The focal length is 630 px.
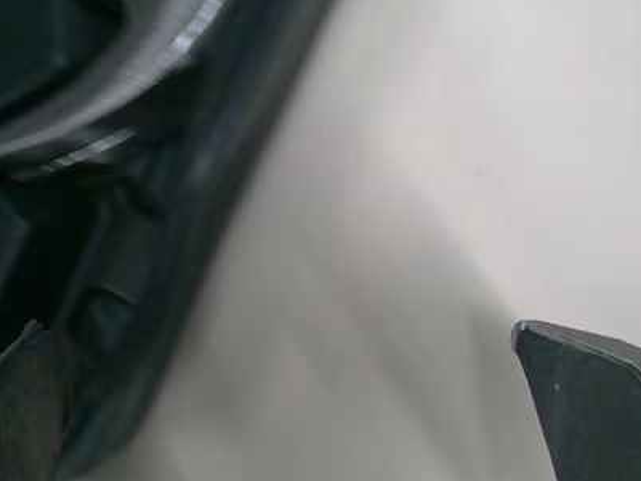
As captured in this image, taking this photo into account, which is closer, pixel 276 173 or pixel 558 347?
pixel 558 347

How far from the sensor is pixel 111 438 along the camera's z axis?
0.120m

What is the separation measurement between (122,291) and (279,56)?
54mm

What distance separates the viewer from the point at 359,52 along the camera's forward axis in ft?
0.433

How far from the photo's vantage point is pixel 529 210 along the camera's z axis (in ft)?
0.397

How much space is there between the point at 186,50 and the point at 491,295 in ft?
0.234

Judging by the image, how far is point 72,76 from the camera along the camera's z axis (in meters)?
0.112

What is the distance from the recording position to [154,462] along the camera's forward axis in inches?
5.16

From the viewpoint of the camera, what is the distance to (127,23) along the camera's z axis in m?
0.113

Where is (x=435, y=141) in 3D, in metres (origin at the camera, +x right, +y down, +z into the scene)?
(0.021, -0.019, 0.126)

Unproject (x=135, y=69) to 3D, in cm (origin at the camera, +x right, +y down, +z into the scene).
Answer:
(-3.4, -3.1, 11.6)

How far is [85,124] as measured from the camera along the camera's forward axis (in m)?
0.114

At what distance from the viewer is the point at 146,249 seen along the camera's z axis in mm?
122

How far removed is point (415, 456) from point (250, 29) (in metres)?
0.084

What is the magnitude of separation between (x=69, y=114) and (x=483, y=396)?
9.1cm

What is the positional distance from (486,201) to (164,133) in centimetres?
6.2

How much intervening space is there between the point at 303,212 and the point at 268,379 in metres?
0.035

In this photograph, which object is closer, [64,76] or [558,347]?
[558,347]

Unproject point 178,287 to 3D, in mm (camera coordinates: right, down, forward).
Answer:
(-26, 8, 112)

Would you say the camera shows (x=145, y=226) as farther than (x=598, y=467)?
Yes

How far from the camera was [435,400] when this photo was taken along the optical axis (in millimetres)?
120
